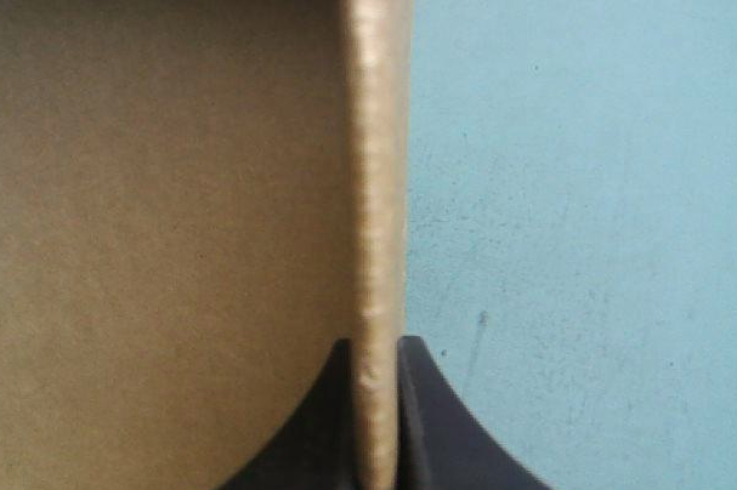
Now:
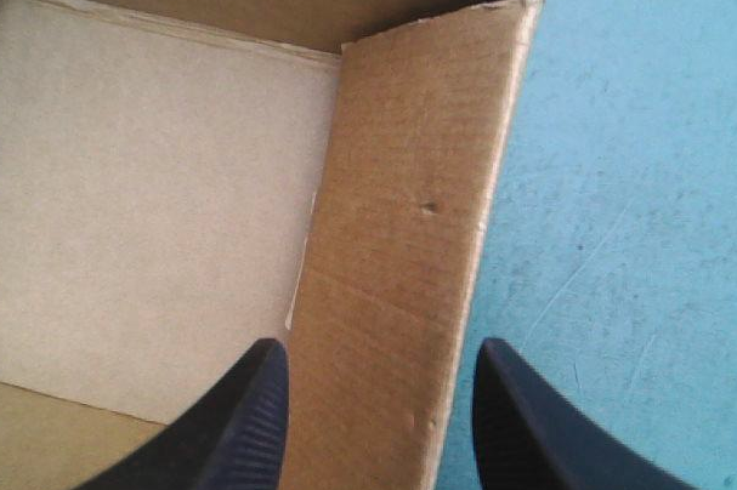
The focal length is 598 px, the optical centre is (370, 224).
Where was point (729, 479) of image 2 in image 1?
[443, 351]
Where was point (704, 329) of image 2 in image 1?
[420, 263]
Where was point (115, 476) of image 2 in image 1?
on the gripper
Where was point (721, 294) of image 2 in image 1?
[428, 243]
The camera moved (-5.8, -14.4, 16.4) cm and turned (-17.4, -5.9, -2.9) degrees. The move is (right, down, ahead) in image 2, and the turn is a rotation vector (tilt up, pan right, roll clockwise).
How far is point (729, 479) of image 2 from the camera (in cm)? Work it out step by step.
Match in image 1: (443, 351)
Lens distortion: small
Without the rotation = (443, 351) rotated by (17.4, 5.9, 2.9) degrees = (503, 173)
Parallax in y = 173 - 479 = -306 px
Pixels from centre = 173 - 224 = -51 px
Depth = (focal length * move down - pixels from centre * move ahead) / parallax = (598 * (-14.4) - (-51) * 16.4) / (-306) = (-8611.2 - (-836.4)) / (-306) = -7774.8 / (-306) = 25.4 cm
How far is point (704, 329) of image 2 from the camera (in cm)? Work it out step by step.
Match in image 1: (420, 263)
Lens distortion: small
Without the rotation = (420, 263) rotated by (17.4, 5.9, 2.9) degrees = (488, 82)
Parallax in y = 82 - 329 = -247 px
Pixels from centre = 82 - 224 = -142 px
Depth = (focal length * move down - pixels from centre * move ahead) / parallax = (598 * (-14.4) - (-142) * 16.4) / (-247) = (-8611.2 - (-2328.8)) / (-247) = -6282.4 / (-247) = 25.4 cm
